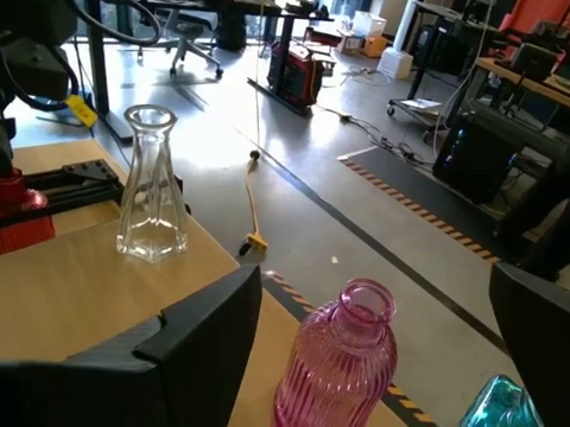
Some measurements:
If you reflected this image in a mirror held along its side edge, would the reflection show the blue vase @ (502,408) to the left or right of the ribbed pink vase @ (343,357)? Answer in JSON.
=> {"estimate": "left"}
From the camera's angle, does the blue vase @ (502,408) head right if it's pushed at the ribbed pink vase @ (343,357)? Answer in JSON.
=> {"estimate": "no"}
